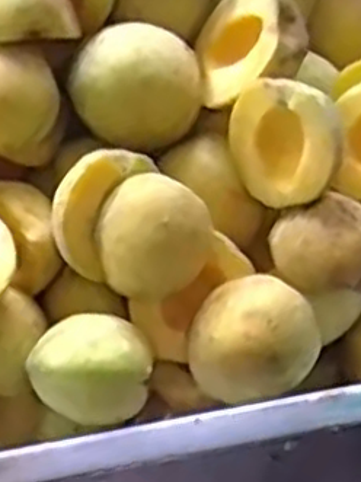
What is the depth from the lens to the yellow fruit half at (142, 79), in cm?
48.5
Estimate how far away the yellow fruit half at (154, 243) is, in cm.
45.5
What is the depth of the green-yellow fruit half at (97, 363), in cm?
44.7
